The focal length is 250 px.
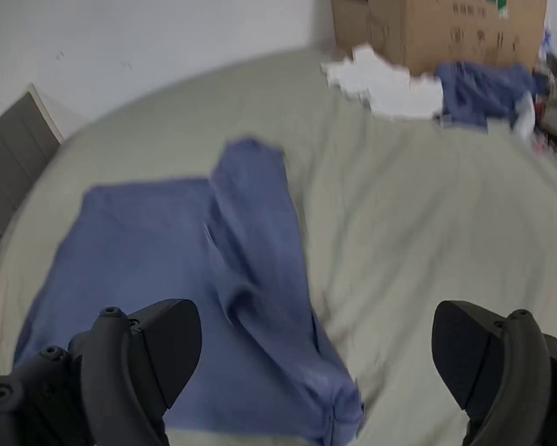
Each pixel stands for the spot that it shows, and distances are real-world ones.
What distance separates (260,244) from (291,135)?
0.24 metres

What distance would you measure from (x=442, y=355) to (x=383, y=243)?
0.22m

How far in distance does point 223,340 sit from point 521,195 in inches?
17.58

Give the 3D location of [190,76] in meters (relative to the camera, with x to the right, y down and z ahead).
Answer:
(-0.407, -0.621, 0.928)

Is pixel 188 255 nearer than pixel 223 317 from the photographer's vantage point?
No

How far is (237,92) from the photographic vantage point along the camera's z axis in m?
0.64

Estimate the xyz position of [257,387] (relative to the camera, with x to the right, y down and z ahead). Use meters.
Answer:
(-0.026, 0.160, 0.213)

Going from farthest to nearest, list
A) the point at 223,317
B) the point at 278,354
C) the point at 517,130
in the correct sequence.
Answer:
1. the point at 517,130
2. the point at 223,317
3. the point at 278,354

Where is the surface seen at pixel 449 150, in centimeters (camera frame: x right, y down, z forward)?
(28.0, -11.5, 33.2)

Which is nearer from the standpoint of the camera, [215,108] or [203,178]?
[203,178]

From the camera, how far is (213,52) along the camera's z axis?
2.843ft

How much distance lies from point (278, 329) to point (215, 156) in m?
0.34

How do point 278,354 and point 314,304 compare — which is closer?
point 278,354

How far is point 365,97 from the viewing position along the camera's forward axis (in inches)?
18.12

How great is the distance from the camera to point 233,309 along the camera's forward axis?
245 millimetres

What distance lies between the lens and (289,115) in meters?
0.49

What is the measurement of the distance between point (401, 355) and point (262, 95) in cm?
61.9

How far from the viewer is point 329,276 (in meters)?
0.27

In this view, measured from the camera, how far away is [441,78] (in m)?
0.37

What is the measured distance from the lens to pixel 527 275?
18.9 cm

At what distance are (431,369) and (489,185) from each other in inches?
10.80

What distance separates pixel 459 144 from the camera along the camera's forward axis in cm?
33.4

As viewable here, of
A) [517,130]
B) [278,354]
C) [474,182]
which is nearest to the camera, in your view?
[278,354]
